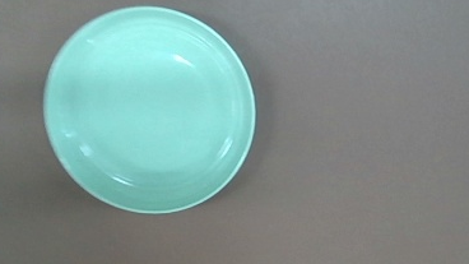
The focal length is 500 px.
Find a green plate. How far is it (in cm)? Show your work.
Pixel: (149, 105)
Edge pixels: (43, 109), (254, 109)
Size in the image = 254 - 43 = 211 px
Physical size ≈ 19.8 cm
Depth = focal length · physical size / size in the image = 500 · 19.8 / 211 = 46.9 cm
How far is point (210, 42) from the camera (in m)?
0.46
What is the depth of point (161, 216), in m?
0.52
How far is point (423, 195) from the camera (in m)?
0.52
